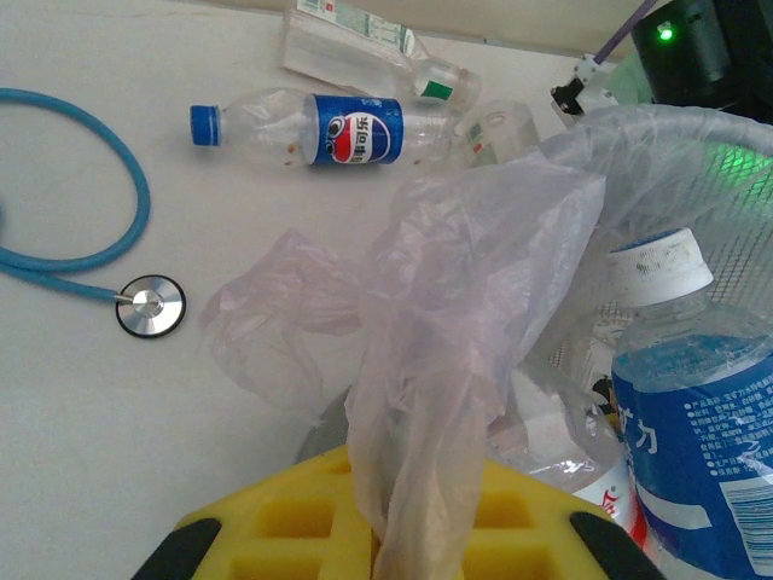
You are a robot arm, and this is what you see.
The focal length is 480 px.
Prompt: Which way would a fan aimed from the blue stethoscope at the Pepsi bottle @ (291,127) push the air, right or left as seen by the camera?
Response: right

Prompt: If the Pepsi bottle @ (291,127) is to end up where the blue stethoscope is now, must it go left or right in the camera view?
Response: left

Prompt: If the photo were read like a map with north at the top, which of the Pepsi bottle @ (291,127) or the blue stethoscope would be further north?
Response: the Pepsi bottle

